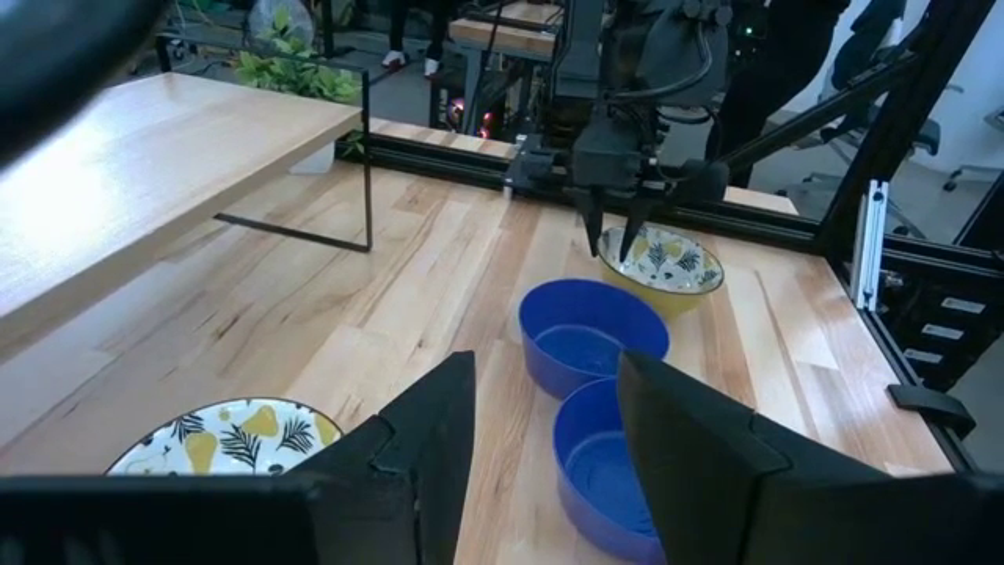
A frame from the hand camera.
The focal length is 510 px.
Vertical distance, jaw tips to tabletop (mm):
219
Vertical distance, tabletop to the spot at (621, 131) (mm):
172
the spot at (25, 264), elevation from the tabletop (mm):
148
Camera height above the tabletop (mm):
296
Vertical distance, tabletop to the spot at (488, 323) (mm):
0
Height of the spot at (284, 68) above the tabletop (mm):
149
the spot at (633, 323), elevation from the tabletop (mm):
30
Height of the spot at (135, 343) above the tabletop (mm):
0
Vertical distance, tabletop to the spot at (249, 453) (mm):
32
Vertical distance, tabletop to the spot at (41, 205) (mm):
148
